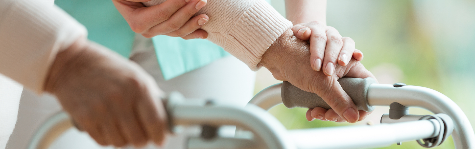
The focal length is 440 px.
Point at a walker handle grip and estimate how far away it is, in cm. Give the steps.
Pixel: (317, 101)
Edge pixels: (282, 97), (375, 82)
Size in pixels = √((375 − 282)² + (97 − 82)²) = 94 px
Actual size ≈ 11.0 cm
Depth = focal length × actual size / size in pixels = 440 × 11.0 / 94 = 51.5 cm
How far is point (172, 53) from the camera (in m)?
0.70
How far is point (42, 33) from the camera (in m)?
0.34
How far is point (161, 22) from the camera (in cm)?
57.4
